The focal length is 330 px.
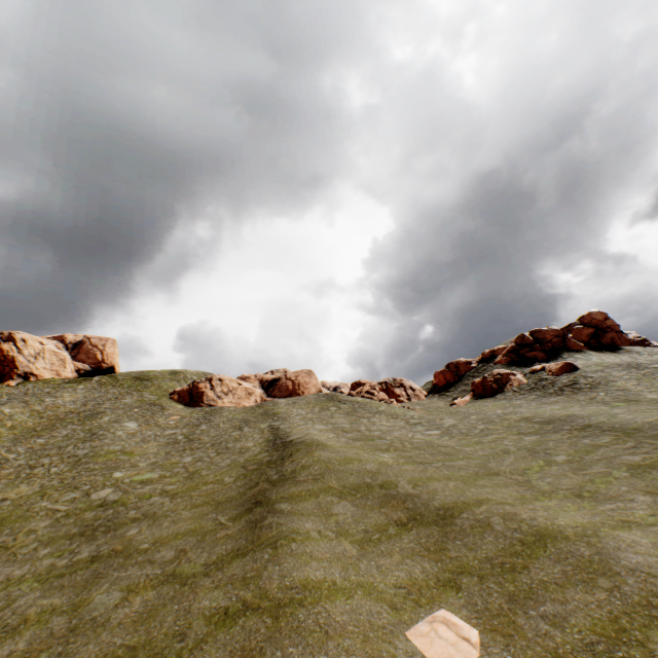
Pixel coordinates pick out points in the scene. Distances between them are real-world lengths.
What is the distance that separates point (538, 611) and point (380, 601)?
379 centimetres

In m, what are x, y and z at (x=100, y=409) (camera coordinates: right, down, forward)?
(-31.31, 11.05, 45.03)

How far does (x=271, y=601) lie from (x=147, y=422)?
3715cm

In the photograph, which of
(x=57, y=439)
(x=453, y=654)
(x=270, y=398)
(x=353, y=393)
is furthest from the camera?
(x=270, y=398)

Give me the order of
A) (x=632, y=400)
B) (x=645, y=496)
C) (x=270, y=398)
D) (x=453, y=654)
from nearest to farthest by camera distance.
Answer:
(x=453, y=654) < (x=645, y=496) < (x=632, y=400) < (x=270, y=398)

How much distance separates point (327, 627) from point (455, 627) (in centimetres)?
303

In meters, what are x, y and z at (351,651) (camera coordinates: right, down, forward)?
(0.48, 6.98, 7.13)

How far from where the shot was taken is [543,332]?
48531mm

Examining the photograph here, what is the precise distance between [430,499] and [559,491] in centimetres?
543

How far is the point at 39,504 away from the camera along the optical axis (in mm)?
20500

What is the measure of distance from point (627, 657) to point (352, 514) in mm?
8874

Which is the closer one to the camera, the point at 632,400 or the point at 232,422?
the point at 632,400

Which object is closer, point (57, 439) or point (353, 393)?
point (57, 439)

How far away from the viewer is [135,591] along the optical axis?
10922mm

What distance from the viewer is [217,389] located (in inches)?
2141

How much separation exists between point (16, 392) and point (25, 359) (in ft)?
37.5

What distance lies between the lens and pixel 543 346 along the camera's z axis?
4728 centimetres

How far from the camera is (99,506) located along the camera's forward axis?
19.5 m

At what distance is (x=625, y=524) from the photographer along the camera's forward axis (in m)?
10.6

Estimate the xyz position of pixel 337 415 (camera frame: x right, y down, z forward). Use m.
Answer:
(0.95, 9.42, 35.66)

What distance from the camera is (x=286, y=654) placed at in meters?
7.11

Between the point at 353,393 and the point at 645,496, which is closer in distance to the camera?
the point at 645,496

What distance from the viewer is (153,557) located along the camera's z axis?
42.4ft
